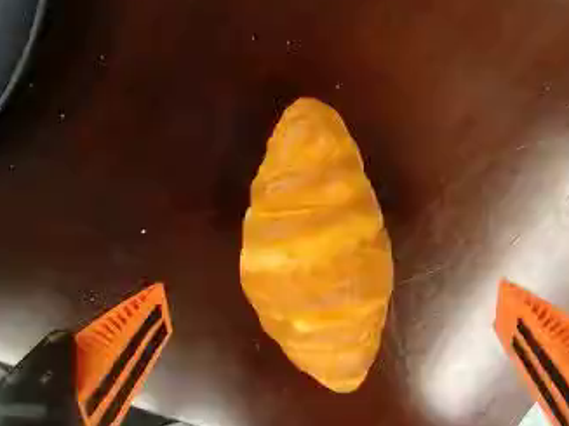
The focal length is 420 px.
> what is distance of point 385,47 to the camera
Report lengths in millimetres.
approx. 178 mm
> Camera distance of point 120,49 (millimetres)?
approx. 187 mm
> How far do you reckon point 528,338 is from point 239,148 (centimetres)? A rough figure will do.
approx. 14 cm
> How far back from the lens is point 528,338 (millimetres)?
approx. 143 mm
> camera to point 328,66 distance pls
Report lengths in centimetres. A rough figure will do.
approx. 18 cm
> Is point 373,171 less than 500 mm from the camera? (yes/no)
yes
